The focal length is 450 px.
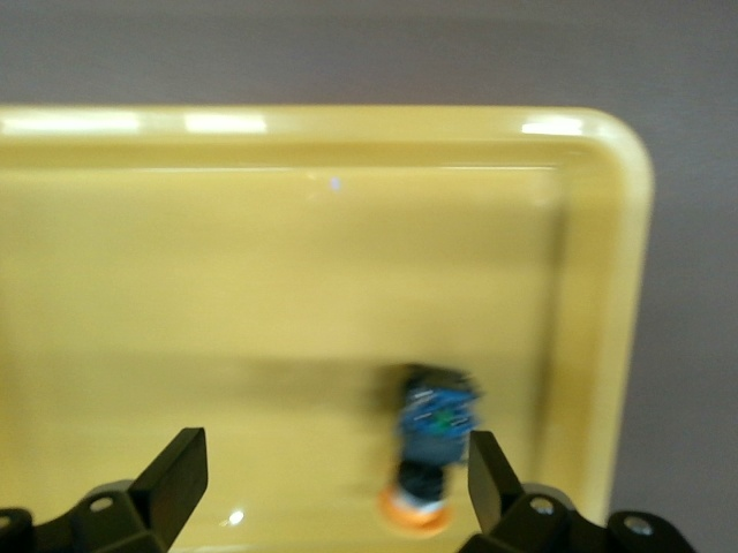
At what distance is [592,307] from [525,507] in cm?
14.4

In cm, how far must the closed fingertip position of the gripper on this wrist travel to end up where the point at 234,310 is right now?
9.6

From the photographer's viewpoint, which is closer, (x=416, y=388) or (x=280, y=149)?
(x=280, y=149)

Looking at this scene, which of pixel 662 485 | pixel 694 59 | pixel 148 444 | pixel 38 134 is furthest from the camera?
pixel 662 485

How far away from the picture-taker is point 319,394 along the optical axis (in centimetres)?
24.0

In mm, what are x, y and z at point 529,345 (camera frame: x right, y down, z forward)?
(85, 36, 241)

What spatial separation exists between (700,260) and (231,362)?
9.96 inches

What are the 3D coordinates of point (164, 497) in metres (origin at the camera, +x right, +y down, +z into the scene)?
(-0.056, 0.059, 0.119)

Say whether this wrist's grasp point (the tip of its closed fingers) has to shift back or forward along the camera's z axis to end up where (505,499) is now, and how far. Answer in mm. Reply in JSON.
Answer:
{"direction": "back", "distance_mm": 51}

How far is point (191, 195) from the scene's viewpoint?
211 mm

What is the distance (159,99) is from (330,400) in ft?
0.556

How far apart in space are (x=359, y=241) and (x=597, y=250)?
11.6 cm

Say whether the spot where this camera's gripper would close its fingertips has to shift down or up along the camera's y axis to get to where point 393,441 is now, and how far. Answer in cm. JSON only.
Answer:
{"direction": "down", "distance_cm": 3.2}

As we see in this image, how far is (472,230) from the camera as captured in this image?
22.4cm

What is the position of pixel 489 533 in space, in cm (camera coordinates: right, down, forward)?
(2.4, 5.3, 9.1)

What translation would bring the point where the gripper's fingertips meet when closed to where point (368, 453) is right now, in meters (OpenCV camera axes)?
(0.009, 0.039, 0.087)

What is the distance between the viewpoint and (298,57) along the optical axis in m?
0.200

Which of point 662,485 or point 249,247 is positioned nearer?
point 249,247

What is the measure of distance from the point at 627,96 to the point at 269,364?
0.729ft

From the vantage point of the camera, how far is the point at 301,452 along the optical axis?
0.811 ft

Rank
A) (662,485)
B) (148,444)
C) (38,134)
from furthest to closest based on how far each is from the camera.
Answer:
(662,485) > (148,444) > (38,134)

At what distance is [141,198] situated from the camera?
0.690 feet

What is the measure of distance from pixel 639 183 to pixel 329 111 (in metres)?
0.138

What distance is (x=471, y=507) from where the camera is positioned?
264 mm

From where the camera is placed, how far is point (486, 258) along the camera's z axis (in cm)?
22.8

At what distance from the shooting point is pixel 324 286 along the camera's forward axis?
226mm

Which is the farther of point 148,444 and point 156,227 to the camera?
point 148,444
